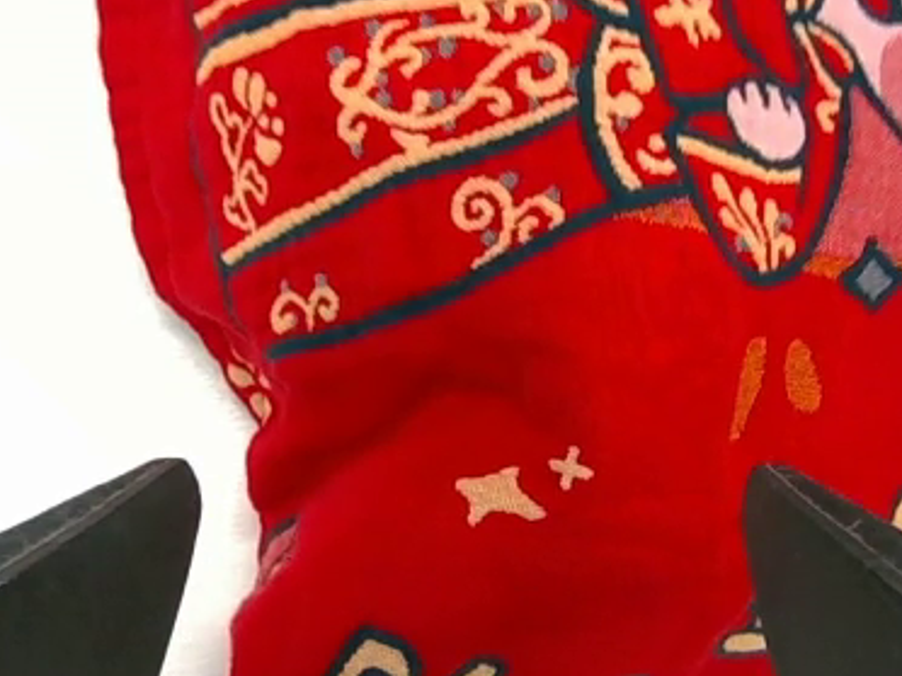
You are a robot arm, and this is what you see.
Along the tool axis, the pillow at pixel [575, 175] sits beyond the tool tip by 9.9 centimeters.
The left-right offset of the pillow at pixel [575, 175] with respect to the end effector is 2.2 centimeters to the right.
